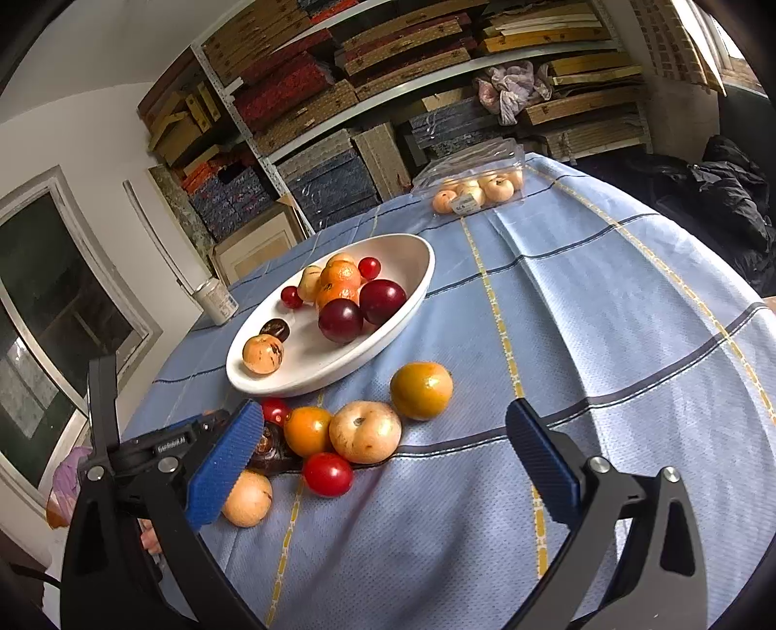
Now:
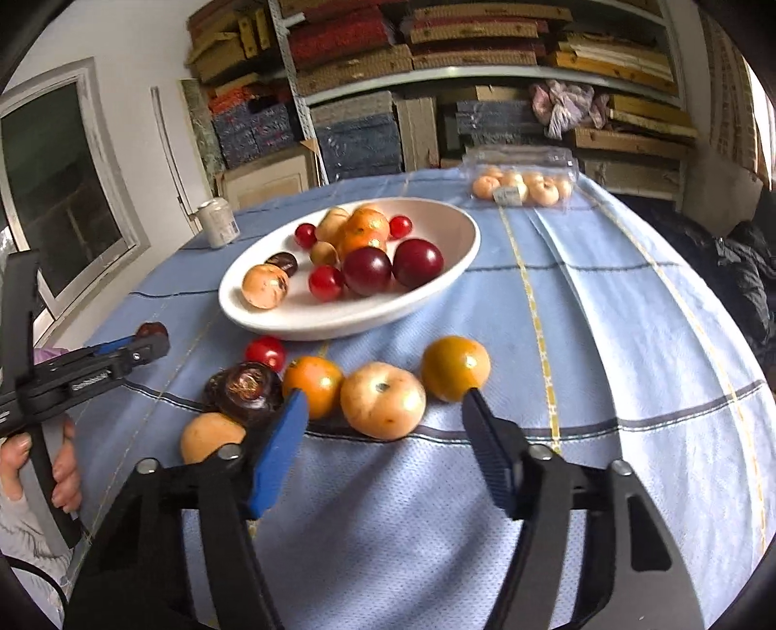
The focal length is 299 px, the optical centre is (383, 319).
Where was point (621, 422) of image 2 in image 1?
[593, 400]
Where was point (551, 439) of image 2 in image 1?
hidden
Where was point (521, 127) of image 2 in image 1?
[477, 124]
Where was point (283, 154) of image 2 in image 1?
[264, 216]
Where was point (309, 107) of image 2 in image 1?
[275, 164]
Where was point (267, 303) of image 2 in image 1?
[268, 368]
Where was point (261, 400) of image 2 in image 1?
[272, 451]
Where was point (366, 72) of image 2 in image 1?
[317, 117]
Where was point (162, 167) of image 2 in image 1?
[154, 256]
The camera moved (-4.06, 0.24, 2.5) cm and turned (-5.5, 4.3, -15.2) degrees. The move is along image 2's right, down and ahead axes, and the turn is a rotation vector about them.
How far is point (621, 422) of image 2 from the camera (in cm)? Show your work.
In image 1: (593, 400)
Lens distortion: too large to triangulate
Depth by eye ≈ 12.2 cm
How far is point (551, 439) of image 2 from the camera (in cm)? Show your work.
In image 1: hidden, so can't triangulate
Depth by eye ≈ 13.2 cm
